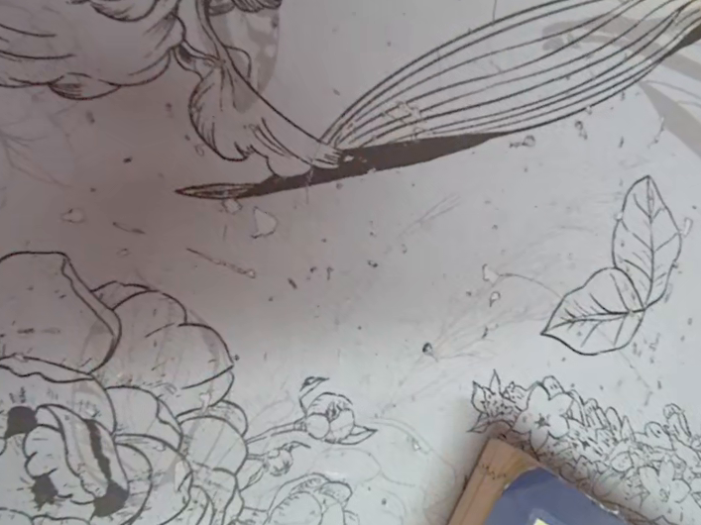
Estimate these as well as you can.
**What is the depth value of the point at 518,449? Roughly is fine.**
approx. 19 centimeters

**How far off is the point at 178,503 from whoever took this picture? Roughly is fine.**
approx. 18 centimeters

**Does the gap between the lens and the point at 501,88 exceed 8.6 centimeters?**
yes

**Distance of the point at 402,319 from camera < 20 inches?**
yes

